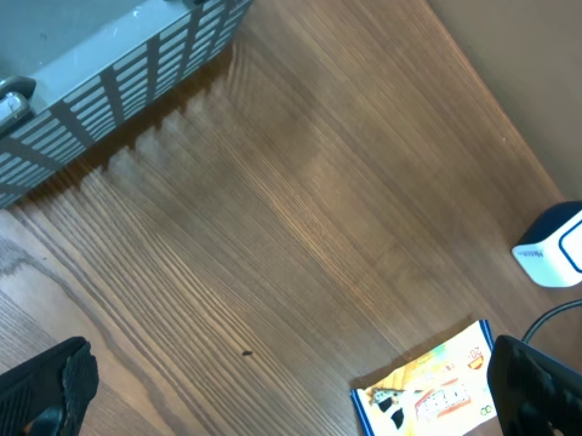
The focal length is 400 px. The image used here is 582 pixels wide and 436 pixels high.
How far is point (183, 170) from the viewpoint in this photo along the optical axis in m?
0.46

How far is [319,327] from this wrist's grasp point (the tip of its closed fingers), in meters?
0.42

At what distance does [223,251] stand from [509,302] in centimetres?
44.0

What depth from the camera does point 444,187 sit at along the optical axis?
567 millimetres

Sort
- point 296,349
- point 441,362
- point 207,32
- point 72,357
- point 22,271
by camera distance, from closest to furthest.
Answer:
point 72,357 → point 207,32 → point 22,271 → point 296,349 → point 441,362

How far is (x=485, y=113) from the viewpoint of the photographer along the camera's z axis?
0.59 metres

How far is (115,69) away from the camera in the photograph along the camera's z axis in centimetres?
26.4

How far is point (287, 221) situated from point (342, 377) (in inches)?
8.50

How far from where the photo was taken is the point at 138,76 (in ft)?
1.03

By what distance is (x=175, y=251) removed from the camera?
0.46 m

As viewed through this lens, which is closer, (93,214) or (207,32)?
(207,32)

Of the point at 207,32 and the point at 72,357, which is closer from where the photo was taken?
the point at 72,357

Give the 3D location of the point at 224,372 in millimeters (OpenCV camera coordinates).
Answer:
(-78, 184, 467)

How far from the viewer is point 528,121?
1.980 feet

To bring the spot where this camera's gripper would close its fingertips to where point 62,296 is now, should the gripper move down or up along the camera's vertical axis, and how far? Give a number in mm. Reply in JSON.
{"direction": "down", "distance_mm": 50}

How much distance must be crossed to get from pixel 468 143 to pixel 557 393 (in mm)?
575

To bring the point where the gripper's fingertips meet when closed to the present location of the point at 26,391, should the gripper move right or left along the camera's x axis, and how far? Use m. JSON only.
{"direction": "left", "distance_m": 0.049}

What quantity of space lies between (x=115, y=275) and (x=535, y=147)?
24.96 inches

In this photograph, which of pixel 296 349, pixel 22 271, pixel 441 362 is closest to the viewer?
pixel 22 271

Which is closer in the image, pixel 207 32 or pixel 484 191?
pixel 207 32

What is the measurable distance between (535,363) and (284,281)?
422mm

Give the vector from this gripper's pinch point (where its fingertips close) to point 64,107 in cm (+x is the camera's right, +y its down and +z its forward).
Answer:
(-15.0, -10.8, 16.6)

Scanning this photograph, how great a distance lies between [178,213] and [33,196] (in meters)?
0.15

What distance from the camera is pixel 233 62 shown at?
1.587 ft

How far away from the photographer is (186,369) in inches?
17.88

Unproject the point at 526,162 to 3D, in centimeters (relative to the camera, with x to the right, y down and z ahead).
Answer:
(37.2, -8.7, 61.4)

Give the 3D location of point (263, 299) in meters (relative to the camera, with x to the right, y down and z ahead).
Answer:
(-0.033, 0.100, 0.484)
